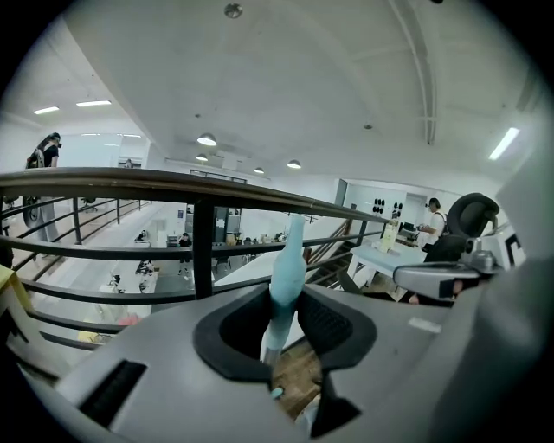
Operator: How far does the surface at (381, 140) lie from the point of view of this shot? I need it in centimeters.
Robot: Roughly 239.5 centimeters.
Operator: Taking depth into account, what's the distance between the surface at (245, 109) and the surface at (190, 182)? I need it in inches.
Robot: About 155.4 inches.
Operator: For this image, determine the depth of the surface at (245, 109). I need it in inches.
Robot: Maybe 112.1 inches.
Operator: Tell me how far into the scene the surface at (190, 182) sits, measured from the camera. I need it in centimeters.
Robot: Somewhere near 30.1 centimeters.
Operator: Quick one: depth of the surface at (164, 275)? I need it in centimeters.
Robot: It's roughly 359.1 centimeters from the lens.
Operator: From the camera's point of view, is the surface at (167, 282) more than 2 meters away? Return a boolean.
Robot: True
